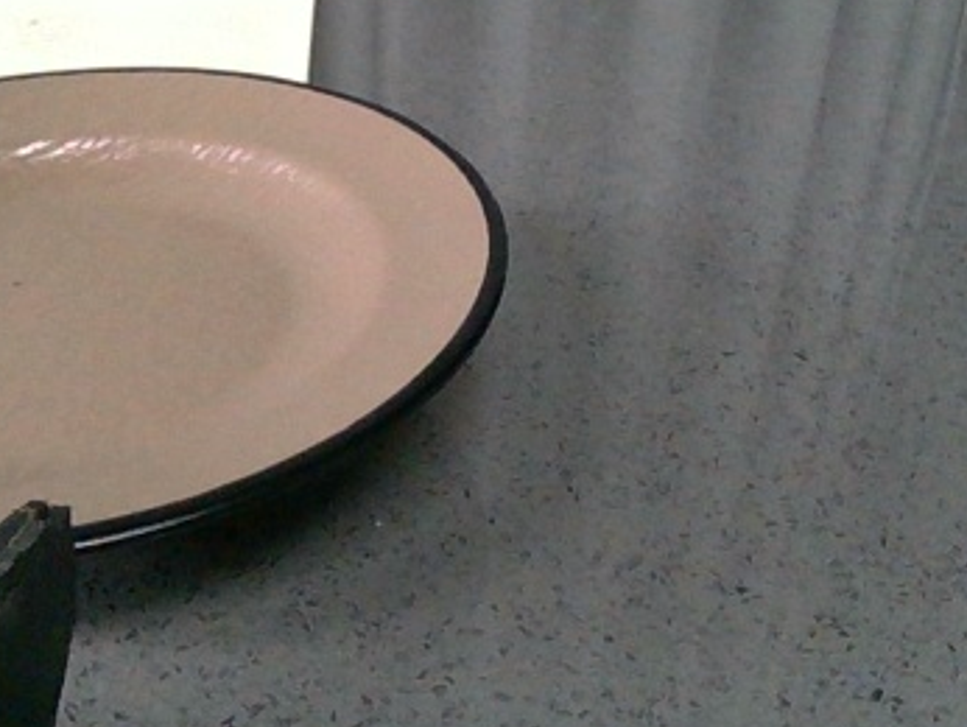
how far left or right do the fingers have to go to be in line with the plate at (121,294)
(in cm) left: 9.0
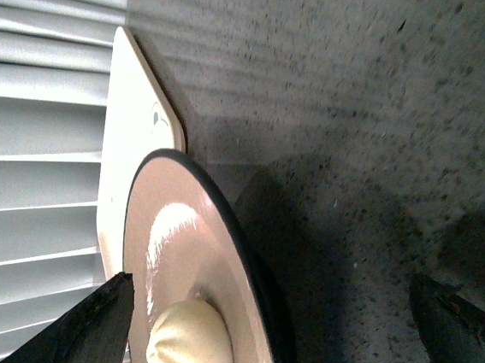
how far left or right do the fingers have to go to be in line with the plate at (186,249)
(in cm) left: 4.0
